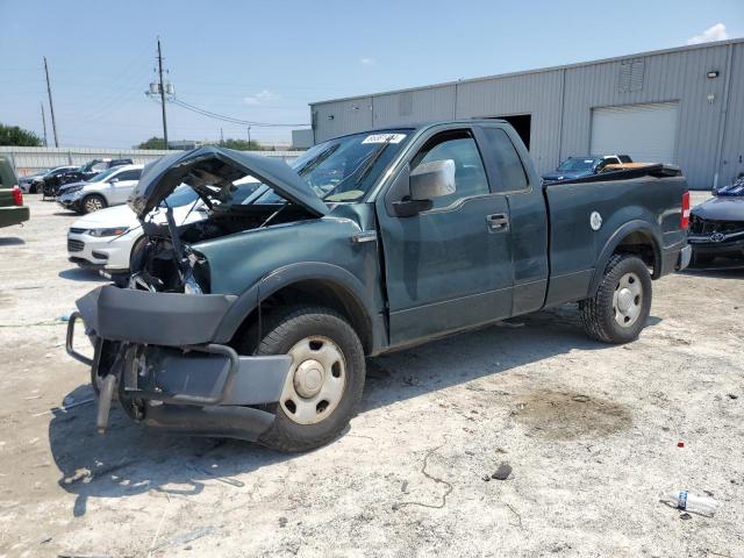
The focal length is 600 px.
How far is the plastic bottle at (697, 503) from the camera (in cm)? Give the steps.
Endpoints: (670, 498), (718, 508)
Physical size ≈ 24.8 cm
Size in the image = √((718 − 670)² + (508 − 498)²) = 49 px
Distance from the camera = focal length × physical size / size in the image = 600 × 24.8 / 49 = 303.7 cm
